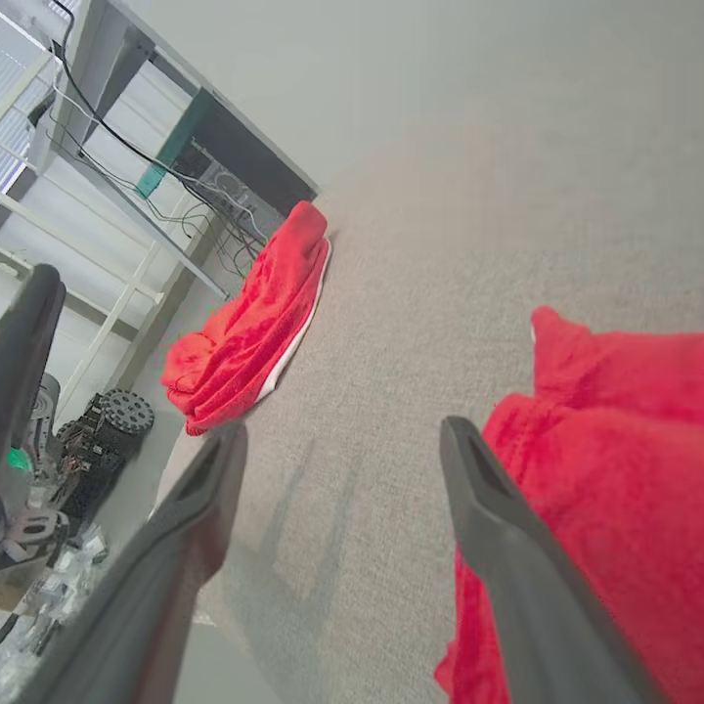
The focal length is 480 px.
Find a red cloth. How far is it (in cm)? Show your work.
Position in the image: (219, 360)
Edge pixels: (182, 410), (329, 244)
Apparent span = √((329 − 182)² + (410 − 244)²) = 222 px
Actual span ≈ 19.8 cm
Depth = focal length × actual span / apparent span = 480 × 19.8 / 222 = 42.8 cm
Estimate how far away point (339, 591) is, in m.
0.239
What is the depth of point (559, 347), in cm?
15.2
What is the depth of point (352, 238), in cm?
41.5
